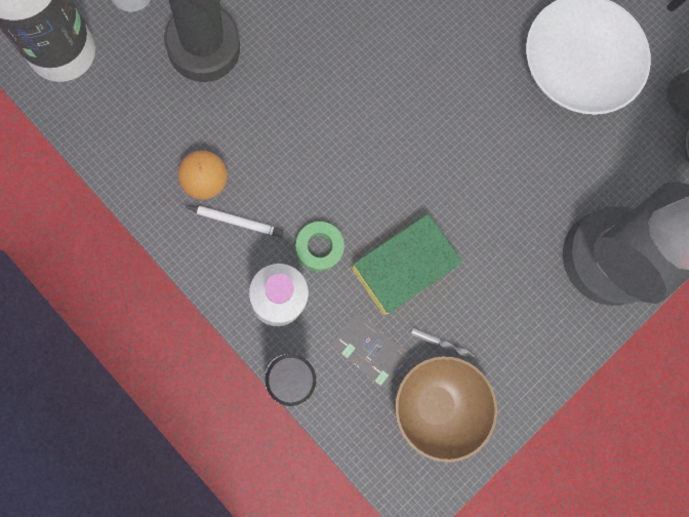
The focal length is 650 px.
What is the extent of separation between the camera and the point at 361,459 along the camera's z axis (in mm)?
788

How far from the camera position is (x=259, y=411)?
161.7 centimetres

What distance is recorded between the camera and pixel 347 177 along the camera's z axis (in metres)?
0.840

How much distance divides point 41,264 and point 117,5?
97.4 cm

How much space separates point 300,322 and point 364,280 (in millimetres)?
95

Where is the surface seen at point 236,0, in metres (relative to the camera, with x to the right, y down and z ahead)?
(-0.145, -0.346, 0.859)

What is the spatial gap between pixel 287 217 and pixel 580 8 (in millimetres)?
484

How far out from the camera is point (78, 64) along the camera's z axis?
2.608ft

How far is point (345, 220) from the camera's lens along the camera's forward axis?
0.831 metres

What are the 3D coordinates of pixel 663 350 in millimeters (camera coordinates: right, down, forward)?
(841, 242, 1766)

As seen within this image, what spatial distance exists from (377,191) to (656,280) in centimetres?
33.5

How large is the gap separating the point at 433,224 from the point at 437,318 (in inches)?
4.71

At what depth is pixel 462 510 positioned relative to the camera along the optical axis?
1.641 metres

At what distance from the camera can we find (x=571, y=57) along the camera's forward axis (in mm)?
898

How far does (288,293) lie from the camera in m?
0.660

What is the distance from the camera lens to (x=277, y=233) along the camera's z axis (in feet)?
2.649

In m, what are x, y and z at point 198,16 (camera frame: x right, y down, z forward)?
(-0.163, -0.270, 0.712)
